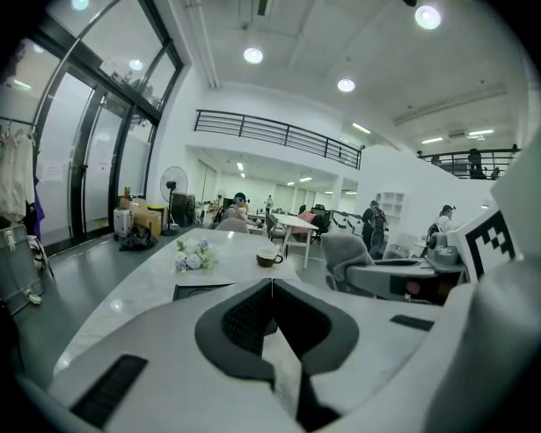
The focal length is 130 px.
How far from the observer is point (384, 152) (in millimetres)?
3028

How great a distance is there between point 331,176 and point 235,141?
3.314 metres

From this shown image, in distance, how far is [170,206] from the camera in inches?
95.97

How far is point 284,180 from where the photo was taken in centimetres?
544.5

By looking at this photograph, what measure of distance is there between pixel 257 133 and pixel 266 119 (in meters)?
0.546

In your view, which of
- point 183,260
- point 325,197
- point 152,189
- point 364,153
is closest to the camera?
point 183,260

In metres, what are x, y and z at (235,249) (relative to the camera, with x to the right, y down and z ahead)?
(-0.207, 0.195, 0.758)

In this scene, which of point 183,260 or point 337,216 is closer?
point 183,260

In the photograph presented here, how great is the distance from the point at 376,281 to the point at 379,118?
6525 millimetres

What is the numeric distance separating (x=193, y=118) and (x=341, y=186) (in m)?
5.163

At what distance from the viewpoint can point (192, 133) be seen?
3.217 meters

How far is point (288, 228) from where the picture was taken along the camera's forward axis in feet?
6.813

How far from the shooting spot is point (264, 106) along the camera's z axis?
3.414 m

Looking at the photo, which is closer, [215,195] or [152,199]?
[152,199]

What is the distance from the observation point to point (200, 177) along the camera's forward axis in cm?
461.1

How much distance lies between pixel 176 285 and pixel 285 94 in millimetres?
5297

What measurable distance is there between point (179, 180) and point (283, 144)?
9.785ft

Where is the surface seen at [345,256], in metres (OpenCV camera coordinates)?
(0.097, 0.053, 0.157)

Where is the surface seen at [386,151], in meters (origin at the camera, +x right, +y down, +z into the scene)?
(3.451, -1.914, 2.968)

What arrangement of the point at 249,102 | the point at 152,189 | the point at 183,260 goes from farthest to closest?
the point at 249,102
the point at 152,189
the point at 183,260

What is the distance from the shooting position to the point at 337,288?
0.560 feet

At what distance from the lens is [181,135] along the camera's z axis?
2840mm

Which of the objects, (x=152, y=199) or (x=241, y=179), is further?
(x=241, y=179)
